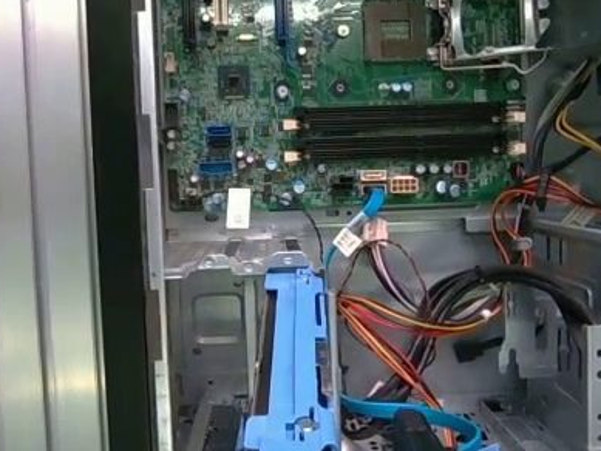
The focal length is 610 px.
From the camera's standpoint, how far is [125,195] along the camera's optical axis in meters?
0.26

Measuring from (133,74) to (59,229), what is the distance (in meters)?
0.21

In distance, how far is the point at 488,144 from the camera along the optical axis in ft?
1.38

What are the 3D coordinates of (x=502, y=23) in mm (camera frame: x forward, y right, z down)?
(419, 139, -139)

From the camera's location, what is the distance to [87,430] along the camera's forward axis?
0.45m

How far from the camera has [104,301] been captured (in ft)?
0.86

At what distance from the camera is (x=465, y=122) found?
41.9 cm

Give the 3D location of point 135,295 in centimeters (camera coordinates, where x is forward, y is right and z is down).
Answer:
(26.4, -7.2, 3.0)

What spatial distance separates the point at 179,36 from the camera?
1.334 feet

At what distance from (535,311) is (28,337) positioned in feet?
1.15

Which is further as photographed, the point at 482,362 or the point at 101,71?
the point at 482,362

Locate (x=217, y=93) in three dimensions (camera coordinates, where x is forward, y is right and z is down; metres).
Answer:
(0.412, -0.057, -0.090)

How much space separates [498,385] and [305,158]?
221mm

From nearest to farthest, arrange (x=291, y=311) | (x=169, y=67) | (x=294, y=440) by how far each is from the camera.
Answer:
(x=294, y=440)
(x=291, y=311)
(x=169, y=67)

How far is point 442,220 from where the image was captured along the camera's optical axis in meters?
0.44

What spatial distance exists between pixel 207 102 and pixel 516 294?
238mm

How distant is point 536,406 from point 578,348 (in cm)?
11.5

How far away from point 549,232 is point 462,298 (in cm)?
7.3

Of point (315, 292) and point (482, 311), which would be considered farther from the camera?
point (482, 311)

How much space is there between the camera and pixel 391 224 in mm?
438

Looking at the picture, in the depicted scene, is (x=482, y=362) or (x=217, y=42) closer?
(x=217, y=42)

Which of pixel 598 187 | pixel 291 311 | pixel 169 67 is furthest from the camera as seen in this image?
pixel 598 187

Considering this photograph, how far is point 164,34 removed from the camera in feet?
1.33
